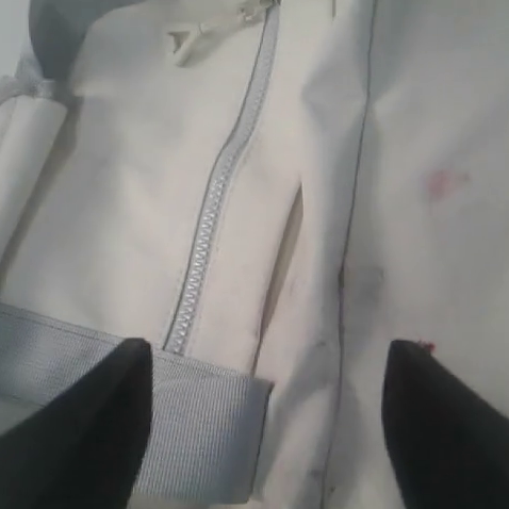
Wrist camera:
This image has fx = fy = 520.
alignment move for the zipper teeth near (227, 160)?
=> Left: 1.7 cm, then up: 2.3 cm
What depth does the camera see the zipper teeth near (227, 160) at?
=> ~22.1 cm
